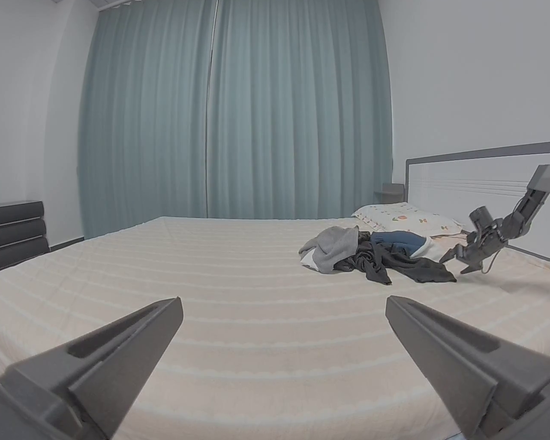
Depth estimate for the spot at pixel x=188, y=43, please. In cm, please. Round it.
The spot at pixel x=188, y=43 lies at roughly 167 centimeters from the camera.
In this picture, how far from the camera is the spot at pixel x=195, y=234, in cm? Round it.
The spot at pixel x=195, y=234 has a depth from the camera of 119 centimeters.
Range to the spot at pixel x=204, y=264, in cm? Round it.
Measured from the camera, the spot at pixel x=204, y=264 is 78 centimeters away.
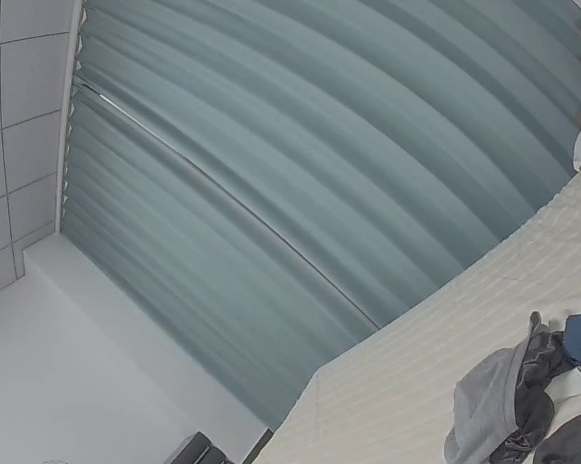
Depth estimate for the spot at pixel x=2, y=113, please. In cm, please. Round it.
The spot at pixel x=2, y=113 lies at roughly 182 centimeters from the camera.
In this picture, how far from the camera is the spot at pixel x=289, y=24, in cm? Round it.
The spot at pixel x=289, y=24 has a depth from the camera of 159 centimeters.
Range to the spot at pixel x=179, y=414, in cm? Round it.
Measured from the camera, the spot at pixel x=179, y=414 is 264 centimeters away.
